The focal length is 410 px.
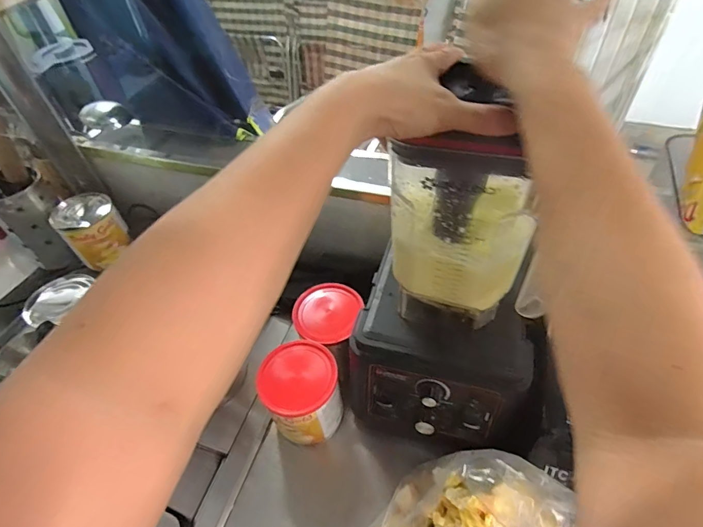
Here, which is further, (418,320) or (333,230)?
(333,230)

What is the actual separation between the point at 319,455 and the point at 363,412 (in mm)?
92

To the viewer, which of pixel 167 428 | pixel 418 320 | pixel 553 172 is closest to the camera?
pixel 167 428

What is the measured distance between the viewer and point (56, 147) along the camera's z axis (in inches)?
29.92

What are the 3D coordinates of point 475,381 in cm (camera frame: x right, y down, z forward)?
(14.3, 13.6, 46.4)

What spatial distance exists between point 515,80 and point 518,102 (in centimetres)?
1.2

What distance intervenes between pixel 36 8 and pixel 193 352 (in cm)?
241.9

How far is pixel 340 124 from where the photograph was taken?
233mm

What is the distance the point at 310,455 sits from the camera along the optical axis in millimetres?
569

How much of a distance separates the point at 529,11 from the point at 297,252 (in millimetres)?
198

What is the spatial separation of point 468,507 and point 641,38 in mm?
2100

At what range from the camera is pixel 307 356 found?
1.790 ft

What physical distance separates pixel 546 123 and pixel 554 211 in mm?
48

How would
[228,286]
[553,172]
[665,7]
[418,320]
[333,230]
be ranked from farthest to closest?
[665,7] → [333,230] → [418,320] → [553,172] → [228,286]

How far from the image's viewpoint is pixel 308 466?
0.559 m

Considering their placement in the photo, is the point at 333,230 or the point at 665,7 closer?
the point at 333,230

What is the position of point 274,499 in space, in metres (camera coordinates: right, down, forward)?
(-0.099, 0.307, 0.540)

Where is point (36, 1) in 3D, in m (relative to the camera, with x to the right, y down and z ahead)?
(-1.358, -1.136, 1.845)

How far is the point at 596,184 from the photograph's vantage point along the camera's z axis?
0.652 feet

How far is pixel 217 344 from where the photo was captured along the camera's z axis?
191mm

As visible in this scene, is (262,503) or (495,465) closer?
(495,465)

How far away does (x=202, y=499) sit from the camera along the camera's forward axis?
56.4 cm

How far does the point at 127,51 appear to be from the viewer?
2.194m
